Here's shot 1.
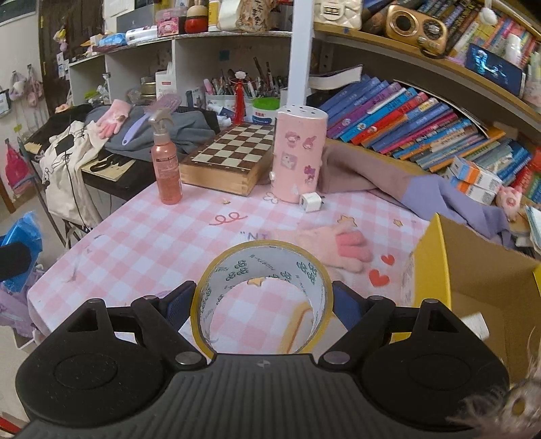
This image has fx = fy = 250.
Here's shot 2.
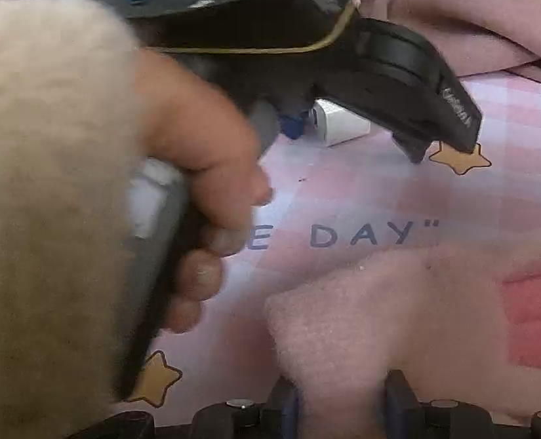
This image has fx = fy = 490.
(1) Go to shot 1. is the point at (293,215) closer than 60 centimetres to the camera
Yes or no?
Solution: Yes
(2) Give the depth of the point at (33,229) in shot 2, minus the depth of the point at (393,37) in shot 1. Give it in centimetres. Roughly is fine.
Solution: -26 centimetres
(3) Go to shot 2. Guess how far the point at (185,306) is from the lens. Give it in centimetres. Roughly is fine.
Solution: 15 centimetres
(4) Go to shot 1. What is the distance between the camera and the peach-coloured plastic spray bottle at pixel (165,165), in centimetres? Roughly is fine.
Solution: 38 centimetres
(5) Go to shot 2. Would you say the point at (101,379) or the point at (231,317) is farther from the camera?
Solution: The point at (231,317)
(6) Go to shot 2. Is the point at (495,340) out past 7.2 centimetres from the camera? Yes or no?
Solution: Yes
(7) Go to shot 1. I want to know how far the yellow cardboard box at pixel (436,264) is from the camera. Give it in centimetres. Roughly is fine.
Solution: 22 centimetres
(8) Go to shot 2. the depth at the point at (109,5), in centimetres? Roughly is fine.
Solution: 12 centimetres
